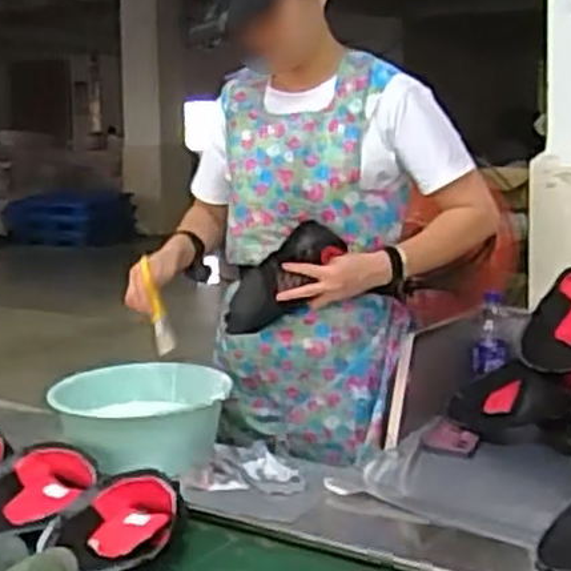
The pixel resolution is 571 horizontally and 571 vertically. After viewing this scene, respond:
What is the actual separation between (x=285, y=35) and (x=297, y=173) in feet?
0.779

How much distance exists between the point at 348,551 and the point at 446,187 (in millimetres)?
645

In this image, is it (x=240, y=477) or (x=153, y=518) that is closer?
(x=153, y=518)

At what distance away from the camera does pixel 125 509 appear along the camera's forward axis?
1366mm

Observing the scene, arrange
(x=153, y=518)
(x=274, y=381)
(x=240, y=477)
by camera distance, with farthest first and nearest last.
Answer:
1. (x=274, y=381)
2. (x=240, y=477)
3. (x=153, y=518)

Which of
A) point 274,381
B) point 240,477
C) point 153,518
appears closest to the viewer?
point 153,518

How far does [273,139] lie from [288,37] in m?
0.184

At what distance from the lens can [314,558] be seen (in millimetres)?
1291

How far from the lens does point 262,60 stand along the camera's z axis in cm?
165.0

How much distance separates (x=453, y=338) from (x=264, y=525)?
2.168ft

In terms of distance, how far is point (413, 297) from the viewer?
5.693 ft

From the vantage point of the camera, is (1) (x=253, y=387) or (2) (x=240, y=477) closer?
(2) (x=240, y=477)

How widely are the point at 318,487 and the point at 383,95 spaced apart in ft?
2.178

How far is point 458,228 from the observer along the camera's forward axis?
1.589 metres

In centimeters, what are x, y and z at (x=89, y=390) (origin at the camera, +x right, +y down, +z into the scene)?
(-36.7, 19.7, 172.3)

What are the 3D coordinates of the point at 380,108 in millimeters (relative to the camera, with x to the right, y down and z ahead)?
(164, -307, 1587)

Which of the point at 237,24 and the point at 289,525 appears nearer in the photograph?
the point at 289,525

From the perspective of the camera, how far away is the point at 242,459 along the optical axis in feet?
5.236

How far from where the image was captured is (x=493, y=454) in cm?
159.1

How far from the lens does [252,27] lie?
1.540 m

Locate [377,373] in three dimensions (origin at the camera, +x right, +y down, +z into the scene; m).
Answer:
(0.162, 0.154, 1.644)

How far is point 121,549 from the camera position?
1.312 meters

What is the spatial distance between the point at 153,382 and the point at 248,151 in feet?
1.521
